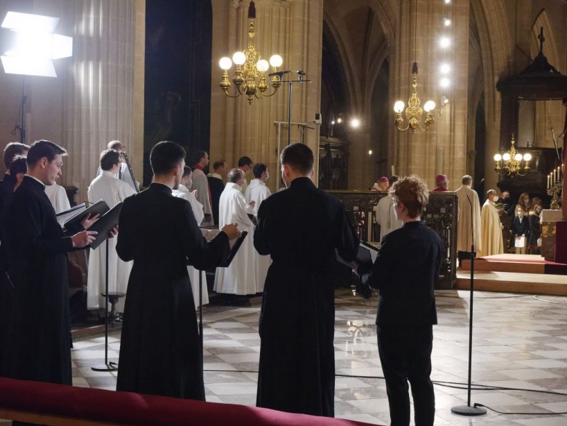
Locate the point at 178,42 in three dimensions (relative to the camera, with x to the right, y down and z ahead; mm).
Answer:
(-2140, -3466, 18012)

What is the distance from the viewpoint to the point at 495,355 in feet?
25.7

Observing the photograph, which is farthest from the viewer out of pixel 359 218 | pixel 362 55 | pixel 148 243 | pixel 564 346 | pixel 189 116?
pixel 362 55

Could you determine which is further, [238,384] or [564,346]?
[564,346]

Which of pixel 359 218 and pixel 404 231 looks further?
pixel 359 218

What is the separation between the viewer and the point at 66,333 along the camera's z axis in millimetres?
4909

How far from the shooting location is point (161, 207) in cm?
436

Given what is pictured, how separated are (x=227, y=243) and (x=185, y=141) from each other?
13574mm

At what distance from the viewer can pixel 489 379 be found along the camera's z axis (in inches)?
270

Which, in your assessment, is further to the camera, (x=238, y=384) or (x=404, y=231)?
(x=238, y=384)

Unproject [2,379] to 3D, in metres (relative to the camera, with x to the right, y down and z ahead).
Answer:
(-1.37, 0.81, 4.27)

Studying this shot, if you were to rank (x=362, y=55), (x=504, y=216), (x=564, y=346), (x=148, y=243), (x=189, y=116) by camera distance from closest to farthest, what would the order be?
(x=148, y=243) < (x=564, y=346) < (x=189, y=116) < (x=504, y=216) < (x=362, y=55)

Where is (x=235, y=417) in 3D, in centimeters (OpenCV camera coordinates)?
(-20, 84, 364)

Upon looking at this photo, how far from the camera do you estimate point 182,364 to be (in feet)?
14.2

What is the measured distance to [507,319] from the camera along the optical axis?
1022cm

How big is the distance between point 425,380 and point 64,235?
2.22 metres

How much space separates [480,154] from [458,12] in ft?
39.2

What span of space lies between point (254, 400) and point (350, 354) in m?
2.04

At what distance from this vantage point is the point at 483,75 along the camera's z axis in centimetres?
2700

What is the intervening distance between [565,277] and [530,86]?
12.0 m

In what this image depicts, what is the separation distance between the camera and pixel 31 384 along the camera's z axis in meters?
4.19

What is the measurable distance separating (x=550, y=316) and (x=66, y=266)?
23.8 feet

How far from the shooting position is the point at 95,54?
10.2 meters
